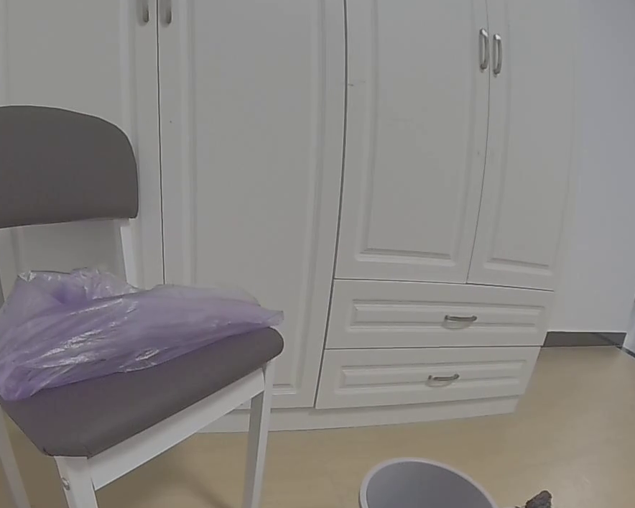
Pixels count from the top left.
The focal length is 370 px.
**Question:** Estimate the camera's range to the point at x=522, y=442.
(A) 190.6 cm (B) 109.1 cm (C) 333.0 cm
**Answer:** B

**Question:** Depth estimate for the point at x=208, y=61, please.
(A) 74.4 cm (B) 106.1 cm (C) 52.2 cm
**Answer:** A

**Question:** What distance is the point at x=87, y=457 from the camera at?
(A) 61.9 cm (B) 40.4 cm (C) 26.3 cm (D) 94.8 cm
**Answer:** C

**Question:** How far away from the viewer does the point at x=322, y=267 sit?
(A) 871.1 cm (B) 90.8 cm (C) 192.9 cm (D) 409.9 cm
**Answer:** B

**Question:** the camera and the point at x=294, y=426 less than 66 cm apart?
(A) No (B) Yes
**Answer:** A

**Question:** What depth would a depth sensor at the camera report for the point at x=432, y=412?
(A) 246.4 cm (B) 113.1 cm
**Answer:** B

